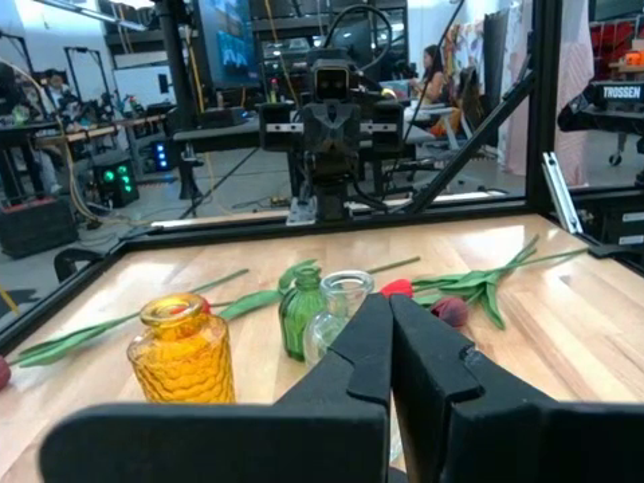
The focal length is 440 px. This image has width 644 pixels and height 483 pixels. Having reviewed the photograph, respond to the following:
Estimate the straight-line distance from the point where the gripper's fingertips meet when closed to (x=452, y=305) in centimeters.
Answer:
33.0

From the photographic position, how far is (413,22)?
483.9 cm

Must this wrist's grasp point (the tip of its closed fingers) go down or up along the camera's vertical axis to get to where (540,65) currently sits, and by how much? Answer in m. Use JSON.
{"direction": "up", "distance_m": 0.300}

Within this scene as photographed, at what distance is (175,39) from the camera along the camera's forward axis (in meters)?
1.305

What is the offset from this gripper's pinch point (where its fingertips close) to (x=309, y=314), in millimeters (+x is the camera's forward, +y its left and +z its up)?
(293, 28, -47)

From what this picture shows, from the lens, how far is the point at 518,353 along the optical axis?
0.382 metres

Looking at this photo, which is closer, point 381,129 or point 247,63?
point 381,129

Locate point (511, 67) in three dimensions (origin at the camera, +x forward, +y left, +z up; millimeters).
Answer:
(4158, -1869, 1710)

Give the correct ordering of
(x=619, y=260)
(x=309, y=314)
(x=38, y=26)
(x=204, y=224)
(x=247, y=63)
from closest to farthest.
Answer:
(x=309, y=314), (x=619, y=260), (x=204, y=224), (x=247, y=63), (x=38, y=26)

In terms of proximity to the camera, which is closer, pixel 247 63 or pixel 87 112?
pixel 247 63

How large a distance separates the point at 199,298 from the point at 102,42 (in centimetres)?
614.1

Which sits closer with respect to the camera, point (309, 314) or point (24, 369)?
point (309, 314)

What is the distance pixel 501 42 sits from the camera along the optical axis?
14.901 feet

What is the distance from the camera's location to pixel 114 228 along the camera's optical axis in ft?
13.267

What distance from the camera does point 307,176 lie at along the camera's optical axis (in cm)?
72.9

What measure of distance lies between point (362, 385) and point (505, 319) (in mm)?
423

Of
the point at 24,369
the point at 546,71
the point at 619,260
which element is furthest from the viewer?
the point at 546,71

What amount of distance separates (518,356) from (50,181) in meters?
4.815

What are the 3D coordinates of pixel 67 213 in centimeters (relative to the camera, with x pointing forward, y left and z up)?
(376.5, 213.0, 23.1)

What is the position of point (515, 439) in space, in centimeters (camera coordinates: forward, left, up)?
(4.0, -1.9, -1.9)

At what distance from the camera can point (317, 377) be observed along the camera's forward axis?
6.5 cm

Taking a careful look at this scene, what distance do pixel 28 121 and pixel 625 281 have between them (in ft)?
15.208

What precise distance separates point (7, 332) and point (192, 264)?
246 mm

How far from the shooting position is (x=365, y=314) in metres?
0.091

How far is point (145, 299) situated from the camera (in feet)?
1.916

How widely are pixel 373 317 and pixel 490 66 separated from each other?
523.6 centimetres

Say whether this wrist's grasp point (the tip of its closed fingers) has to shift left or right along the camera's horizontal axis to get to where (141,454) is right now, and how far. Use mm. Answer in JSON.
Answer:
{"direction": "left", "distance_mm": 31}
